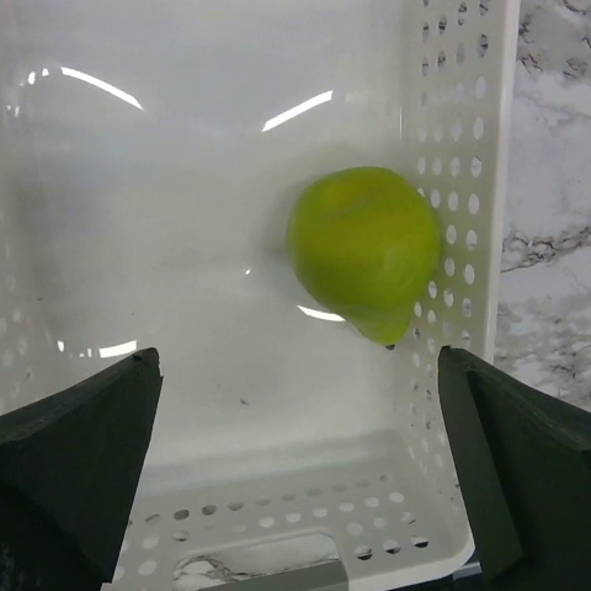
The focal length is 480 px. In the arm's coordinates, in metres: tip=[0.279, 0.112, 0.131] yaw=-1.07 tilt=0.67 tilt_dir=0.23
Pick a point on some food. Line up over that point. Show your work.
Food: at (363, 230)
Spot straight below the gripper: (265, 289)
Error right in the picture ≈ 0.034 m
Error up in the picture ≈ 0.035 m
Picture right, in the arm's axes = (cos(yaw), sin(yaw)) = (cos(-1.07), sin(-1.07)) = (0.480, -0.877)
Picture up, in the arm's axes = (-sin(yaw), cos(yaw)) = (0.877, 0.480)
Move = error right × picture right + error up × picture up = 0.034 × (0.480, -0.877) + 0.035 × (0.877, 0.480) = (0.047, -0.013) m
Target = tip + move = (0.279, 0.112) + (0.047, -0.013) = (0.326, 0.099) m
Length of the move = √(0.047² + (-0.013)²) = 0.049 m
Already lined up (within 0.02 m)? 0.049 ≥ 0.02, so no
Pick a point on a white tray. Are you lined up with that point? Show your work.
White tray: at (121, 148)
Spot straight below the gripper: (265, 289)
Error right in the picture ≈ -0.066 m
Error up in the picture ≈ 0.071 m
Picture right, in the arm's axes = (cos(yaw), sin(yaw)) = (cos(-1.07), sin(-1.07)) = (0.480, -0.877)
Picture up, in the arm's axes = (-sin(yaw), cos(yaw)) = (0.877, 0.480)
Move = error right × picture right + error up × picture up = -0.066 × (0.480, -0.877) + 0.071 × (0.877, 0.480) = (0.031, 0.092) m
Target = tip + move = (0.279, 0.112) + (0.031, 0.092) = (0.310, 0.204) m
Length of the move = √(0.031² + 0.092²) = 0.097 m
Lined up (within 0.02 m)? 0.097 ≥ 0.02, so no
